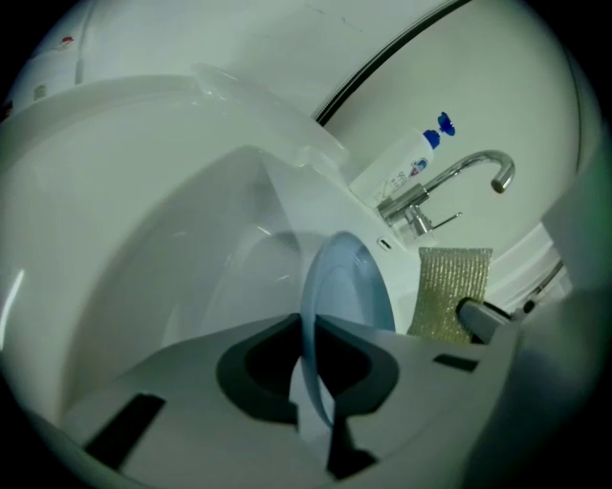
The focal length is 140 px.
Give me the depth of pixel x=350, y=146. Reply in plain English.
Its depth is about 355 millimeters.
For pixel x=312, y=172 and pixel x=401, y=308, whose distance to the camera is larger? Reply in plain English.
pixel x=401, y=308
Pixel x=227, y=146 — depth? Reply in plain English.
Looks like 118 millimeters.
